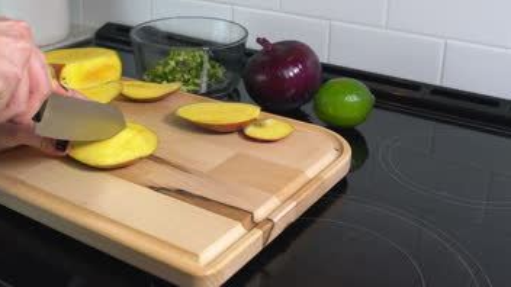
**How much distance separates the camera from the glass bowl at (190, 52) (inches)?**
around 59.5 inches

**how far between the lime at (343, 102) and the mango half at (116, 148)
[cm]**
around 30.4 centimeters

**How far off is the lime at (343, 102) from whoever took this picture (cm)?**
around 139.4 centimeters

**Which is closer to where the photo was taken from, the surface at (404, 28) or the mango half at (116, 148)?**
the mango half at (116, 148)

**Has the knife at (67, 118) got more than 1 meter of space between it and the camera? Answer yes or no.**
yes

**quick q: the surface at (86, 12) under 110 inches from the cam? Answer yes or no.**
yes

